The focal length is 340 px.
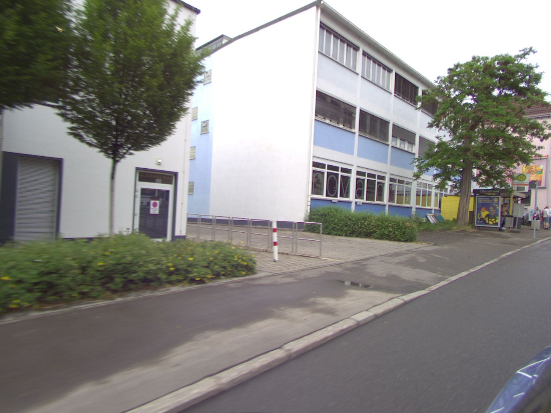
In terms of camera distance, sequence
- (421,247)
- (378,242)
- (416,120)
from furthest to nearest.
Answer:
(416,120), (378,242), (421,247)

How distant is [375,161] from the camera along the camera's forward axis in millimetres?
21384

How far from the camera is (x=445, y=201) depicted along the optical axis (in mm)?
29557

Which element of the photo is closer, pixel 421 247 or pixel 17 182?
pixel 17 182

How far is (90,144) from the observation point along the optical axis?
7183 mm

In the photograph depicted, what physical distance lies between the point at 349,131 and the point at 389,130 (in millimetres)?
4864

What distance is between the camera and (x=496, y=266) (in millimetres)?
8983

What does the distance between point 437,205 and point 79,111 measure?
1121 inches

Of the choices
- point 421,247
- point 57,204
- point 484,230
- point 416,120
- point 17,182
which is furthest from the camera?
point 416,120

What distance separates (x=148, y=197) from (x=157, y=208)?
484 millimetres

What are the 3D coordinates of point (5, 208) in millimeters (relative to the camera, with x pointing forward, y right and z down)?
(9084, -7544, 40)

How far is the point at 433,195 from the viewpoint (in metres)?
28.4

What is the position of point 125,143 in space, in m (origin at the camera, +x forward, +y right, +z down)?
(7.13, -3.22, -1.31)

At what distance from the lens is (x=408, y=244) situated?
12.0 metres

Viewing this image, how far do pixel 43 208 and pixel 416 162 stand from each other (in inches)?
928

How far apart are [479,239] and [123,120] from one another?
47.8 feet

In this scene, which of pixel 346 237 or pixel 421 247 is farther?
pixel 346 237

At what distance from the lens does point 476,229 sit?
20134 mm

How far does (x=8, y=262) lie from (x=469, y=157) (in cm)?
2195

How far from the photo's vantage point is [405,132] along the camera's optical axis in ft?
79.4

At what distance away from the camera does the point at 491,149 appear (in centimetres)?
2058

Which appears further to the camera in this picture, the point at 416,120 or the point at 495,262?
the point at 416,120

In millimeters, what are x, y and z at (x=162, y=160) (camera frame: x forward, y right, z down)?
(12493, -4242, -1645)
